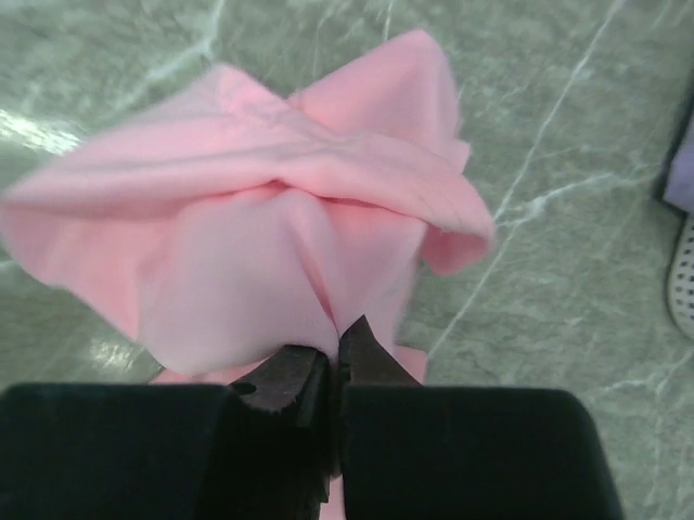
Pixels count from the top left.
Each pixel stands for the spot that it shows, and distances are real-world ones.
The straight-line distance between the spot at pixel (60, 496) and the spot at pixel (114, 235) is 202 millimetres.
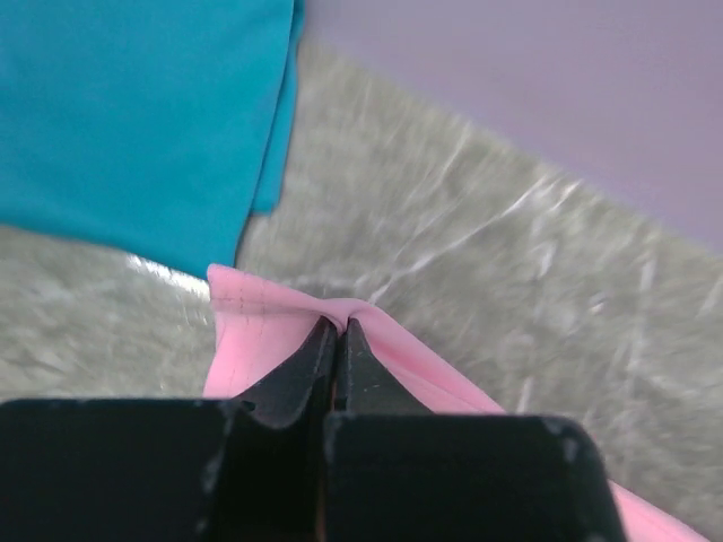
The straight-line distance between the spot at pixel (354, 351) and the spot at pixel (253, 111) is 219 millimetres.
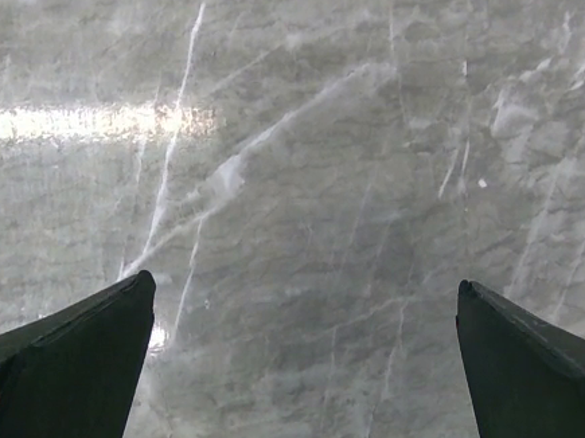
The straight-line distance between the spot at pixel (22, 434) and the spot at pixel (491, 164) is 224 millimetres.
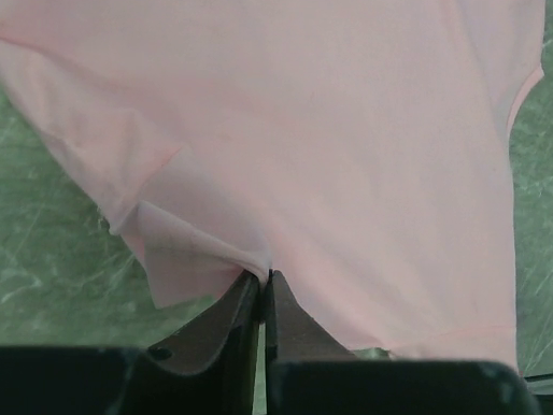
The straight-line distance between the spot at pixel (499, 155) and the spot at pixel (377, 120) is 189 millimetres.
